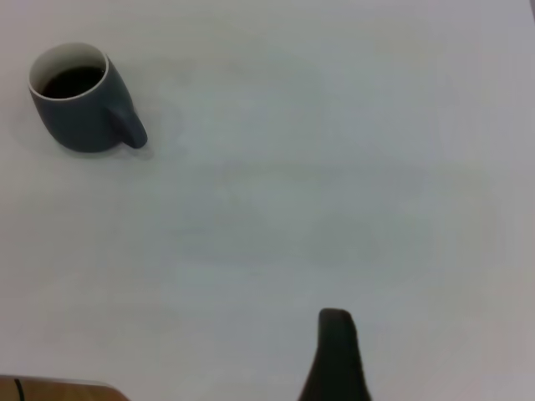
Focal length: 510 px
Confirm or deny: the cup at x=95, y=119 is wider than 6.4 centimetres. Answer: yes
